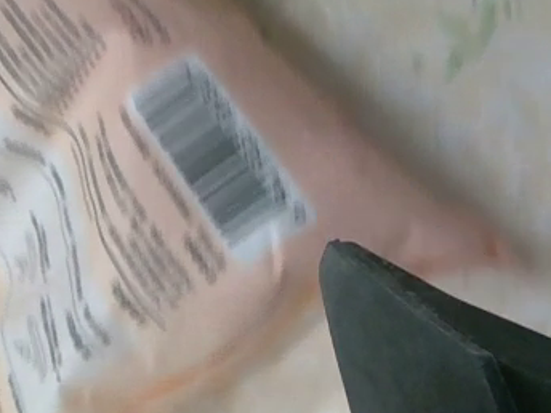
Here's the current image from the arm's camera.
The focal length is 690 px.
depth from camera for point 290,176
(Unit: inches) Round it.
9 in
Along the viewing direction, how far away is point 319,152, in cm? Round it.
24 cm
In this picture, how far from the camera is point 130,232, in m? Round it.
0.24 m
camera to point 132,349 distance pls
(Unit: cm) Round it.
25 cm
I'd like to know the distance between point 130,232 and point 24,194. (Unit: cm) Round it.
7 cm
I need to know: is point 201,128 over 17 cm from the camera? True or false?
True
